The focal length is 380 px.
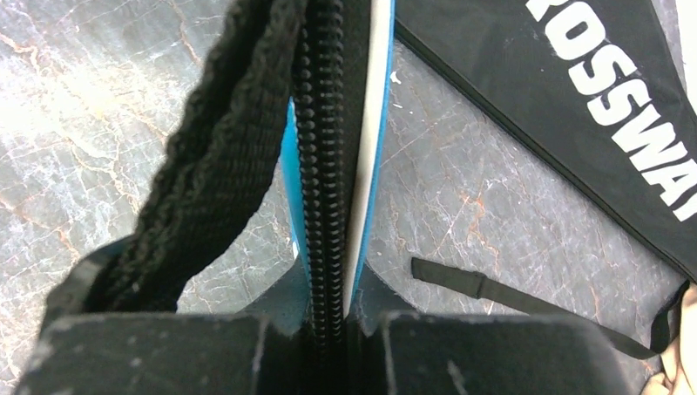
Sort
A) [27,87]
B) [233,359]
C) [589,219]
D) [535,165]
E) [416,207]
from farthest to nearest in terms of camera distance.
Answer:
[589,219] → [535,165] → [416,207] → [27,87] → [233,359]

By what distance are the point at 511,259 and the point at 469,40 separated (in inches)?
7.84

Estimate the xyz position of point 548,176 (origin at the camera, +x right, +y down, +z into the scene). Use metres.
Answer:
(0.192, -0.020, 0.366)

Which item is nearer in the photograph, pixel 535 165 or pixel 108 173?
pixel 108 173

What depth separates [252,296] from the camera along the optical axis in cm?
27.7

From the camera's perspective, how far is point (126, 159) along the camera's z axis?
24.6cm

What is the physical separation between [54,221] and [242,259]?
121 mm

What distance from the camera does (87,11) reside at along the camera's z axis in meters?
0.235

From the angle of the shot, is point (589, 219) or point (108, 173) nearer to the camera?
point (108, 173)

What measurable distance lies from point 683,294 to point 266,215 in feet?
1.570

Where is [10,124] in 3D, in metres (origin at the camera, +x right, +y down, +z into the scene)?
(-0.207, -0.045, 0.224)

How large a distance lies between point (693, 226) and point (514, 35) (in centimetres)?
29.0

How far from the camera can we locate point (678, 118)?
0.367m

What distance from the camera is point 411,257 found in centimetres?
32.1

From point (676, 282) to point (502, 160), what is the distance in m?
0.283

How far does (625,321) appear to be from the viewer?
411 millimetres

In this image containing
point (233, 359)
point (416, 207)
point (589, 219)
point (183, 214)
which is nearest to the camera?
point (233, 359)

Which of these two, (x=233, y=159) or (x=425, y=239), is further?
(x=425, y=239)

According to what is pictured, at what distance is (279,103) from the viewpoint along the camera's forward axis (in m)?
0.068

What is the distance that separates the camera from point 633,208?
383 mm

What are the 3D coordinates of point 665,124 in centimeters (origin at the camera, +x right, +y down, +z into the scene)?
(30.2, -7.0, 36.4)

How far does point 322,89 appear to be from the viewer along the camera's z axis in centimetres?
6.5

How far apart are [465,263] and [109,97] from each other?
306mm
